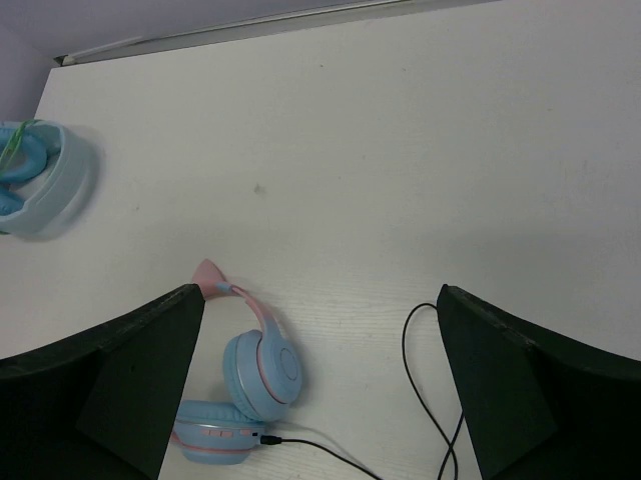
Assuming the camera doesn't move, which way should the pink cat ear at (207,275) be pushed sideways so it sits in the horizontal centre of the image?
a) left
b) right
b
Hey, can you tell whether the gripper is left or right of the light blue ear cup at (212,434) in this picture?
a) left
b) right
b
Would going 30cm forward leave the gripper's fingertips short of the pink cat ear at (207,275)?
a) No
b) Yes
a
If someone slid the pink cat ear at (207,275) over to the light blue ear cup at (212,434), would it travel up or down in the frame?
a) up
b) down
b
